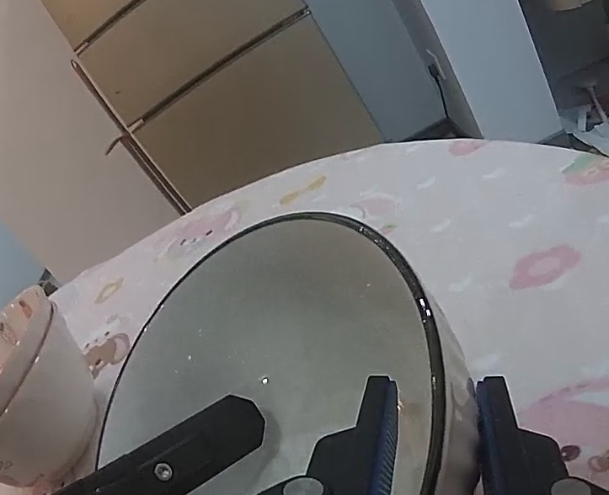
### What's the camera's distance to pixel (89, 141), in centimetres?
It's 169.3 cm away.

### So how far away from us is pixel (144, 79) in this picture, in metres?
The depth is 1.142 m.

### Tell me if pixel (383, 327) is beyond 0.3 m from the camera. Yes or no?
No

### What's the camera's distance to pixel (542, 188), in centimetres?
It's 21.3 cm away.

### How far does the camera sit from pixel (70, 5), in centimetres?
Close to 103.1 cm.

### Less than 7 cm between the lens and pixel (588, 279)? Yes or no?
No

